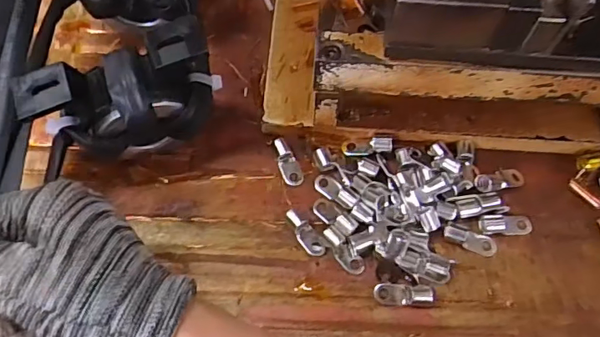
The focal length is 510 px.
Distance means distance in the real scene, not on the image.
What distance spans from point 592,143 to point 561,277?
0.09m

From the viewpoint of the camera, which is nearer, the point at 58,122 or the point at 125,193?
the point at 58,122

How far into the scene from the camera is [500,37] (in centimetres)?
24.8

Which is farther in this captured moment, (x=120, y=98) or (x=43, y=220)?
(x=120, y=98)

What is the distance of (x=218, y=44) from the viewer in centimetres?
37.5

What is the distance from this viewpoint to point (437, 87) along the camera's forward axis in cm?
27.8

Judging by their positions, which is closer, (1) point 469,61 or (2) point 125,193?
(1) point 469,61

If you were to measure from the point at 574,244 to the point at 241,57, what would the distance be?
24.7 cm

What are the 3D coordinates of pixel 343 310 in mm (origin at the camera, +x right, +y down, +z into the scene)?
(25, 81, 292)

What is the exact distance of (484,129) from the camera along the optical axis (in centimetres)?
32.5

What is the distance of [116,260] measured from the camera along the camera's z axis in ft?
0.72

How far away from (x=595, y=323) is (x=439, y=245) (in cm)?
9.4

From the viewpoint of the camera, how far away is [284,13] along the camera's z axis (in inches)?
14.38

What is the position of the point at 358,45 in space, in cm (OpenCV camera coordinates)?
(3.1, -6.5, 26.8)

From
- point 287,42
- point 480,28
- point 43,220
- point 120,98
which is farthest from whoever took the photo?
point 287,42

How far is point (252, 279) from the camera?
29.9cm

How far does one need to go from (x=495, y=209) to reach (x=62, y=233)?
237mm

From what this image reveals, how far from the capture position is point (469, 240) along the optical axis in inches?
12.04

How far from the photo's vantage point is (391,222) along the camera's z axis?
11.80 inches

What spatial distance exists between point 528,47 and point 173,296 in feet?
0.67

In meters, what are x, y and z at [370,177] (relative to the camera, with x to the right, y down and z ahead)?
(0.044, 0.005, 0.318)

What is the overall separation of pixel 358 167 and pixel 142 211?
13.8cm

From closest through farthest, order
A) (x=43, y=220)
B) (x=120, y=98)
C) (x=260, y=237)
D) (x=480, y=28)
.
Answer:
(x=43, y=220) < (x=480, y=28) < (x=120, y=98) < (x=260, y=237)
